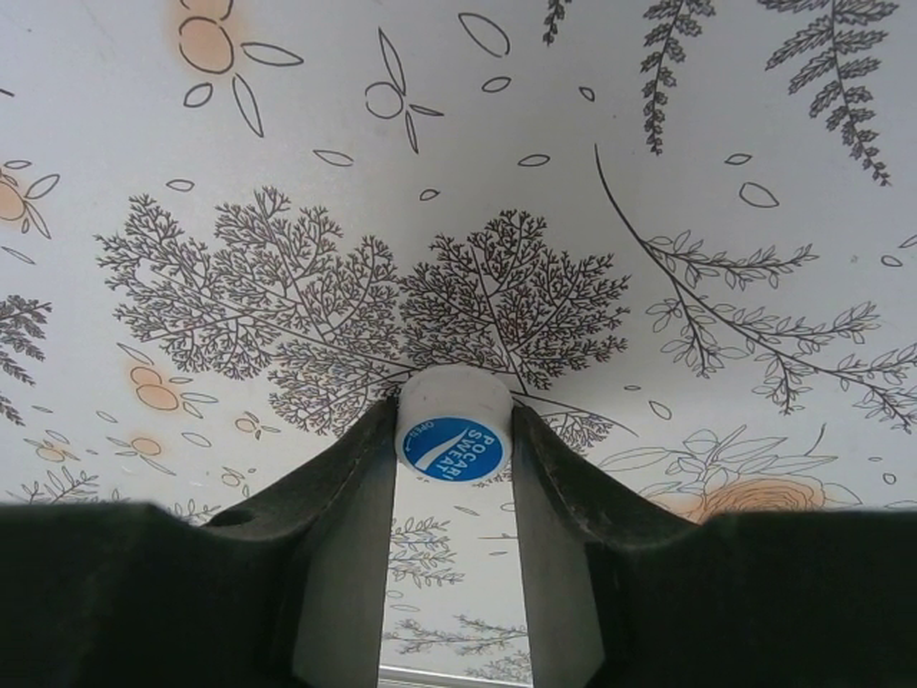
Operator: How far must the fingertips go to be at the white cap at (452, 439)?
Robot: Around 1.3 centimeters
